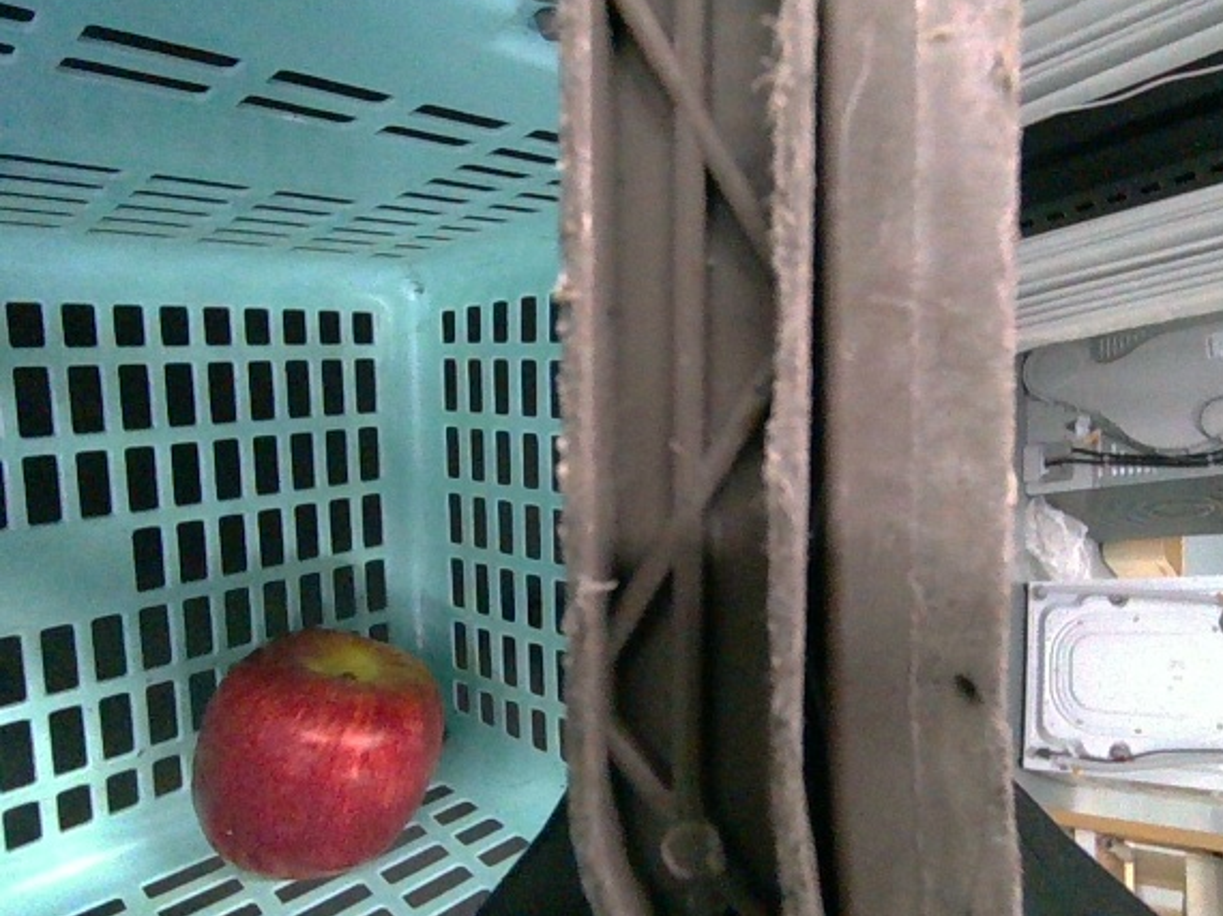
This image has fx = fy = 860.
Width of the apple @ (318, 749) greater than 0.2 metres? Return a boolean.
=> false
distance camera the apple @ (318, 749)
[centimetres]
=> 25.5 centimetres
